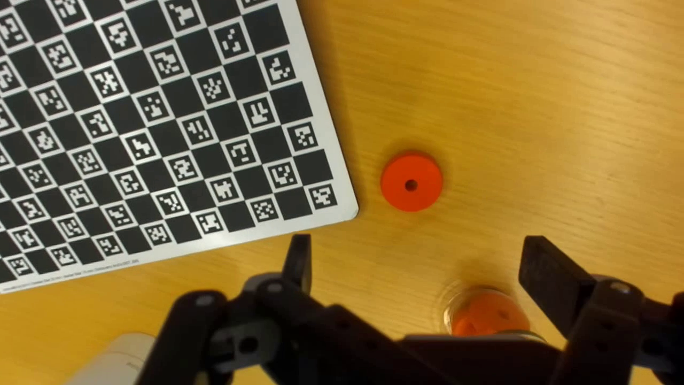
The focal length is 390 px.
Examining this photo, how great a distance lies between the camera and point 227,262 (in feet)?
0.931

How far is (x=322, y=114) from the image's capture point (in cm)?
22.5

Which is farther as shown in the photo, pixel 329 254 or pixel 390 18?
pixel 329 254

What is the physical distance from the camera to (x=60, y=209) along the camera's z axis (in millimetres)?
270

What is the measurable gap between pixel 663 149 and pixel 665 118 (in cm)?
1.8

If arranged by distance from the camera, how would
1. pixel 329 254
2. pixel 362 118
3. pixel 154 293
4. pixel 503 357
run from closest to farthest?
pixel 503 357 < pixel 362 118 < pixel 329 254 < pixel 154 293

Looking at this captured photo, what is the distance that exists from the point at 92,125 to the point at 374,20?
0.593ft

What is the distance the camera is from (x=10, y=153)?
0.255m

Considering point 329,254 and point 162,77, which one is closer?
point 162,77

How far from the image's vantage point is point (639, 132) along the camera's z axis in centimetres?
22.0

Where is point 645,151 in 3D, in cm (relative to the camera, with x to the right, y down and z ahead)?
(17.2, -2.5, 22.3)

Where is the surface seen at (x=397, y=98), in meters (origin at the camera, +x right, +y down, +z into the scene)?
(0.031, -0.056, 0.228)

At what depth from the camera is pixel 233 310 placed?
111 millimetres

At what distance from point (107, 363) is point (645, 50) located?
390 mm

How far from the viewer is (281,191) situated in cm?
24.8

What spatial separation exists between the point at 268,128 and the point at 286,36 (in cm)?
5.3

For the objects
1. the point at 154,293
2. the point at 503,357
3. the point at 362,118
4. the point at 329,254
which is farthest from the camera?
the point at 154,293

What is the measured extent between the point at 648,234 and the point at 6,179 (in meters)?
0.417

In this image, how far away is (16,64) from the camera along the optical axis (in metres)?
0.228

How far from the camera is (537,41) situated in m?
0.208

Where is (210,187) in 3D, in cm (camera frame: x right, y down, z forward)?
(-8.5, -0.5, 25.2)

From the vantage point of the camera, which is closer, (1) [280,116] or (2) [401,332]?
(1) [280,116]

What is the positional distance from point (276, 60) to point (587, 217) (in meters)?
0.208
